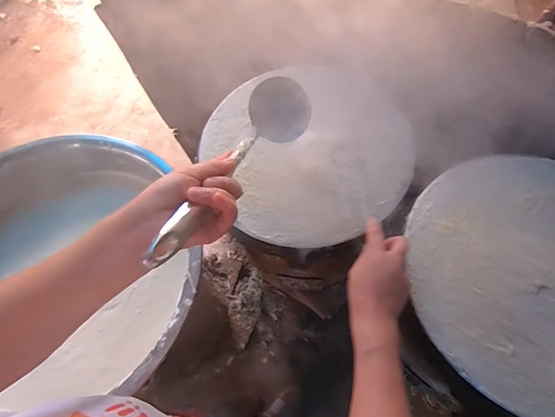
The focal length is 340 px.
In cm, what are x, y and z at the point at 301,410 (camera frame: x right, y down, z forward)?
(8.6, 66.9, 120.5)

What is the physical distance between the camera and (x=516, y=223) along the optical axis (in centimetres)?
48.8

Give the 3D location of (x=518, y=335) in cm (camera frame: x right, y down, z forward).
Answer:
(31.8, 16.5, 43.5)

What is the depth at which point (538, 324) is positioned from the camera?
43.3 centimetres

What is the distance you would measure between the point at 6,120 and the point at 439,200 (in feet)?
7.99

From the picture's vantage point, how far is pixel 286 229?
0.54 m

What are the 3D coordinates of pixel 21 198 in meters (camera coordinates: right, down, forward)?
(-0.579, -0.029, 0.841)

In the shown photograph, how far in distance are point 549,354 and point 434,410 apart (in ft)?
2.94

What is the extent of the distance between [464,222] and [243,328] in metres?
1.00

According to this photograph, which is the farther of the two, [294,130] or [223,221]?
[294,130]

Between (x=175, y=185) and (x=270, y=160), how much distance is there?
0.27 meters

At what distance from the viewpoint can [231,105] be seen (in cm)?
64.9

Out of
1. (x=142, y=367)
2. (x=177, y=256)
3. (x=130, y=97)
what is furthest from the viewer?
(x=130, y=97)

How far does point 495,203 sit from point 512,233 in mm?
52

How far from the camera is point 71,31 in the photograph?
2209 millimetres

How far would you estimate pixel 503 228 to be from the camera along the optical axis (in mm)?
484

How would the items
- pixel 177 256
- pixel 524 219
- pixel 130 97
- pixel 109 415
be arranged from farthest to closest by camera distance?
pixel 130 97
pixel 177 256
pixel 524 219
pixel 109 415

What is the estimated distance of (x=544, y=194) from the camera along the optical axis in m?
0.50

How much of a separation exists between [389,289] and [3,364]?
0.38 m

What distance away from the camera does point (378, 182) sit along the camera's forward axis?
21.49 inches

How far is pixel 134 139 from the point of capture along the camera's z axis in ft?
6.24

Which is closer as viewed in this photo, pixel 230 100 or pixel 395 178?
pixel 395 178

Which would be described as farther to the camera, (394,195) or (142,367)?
(142,367)
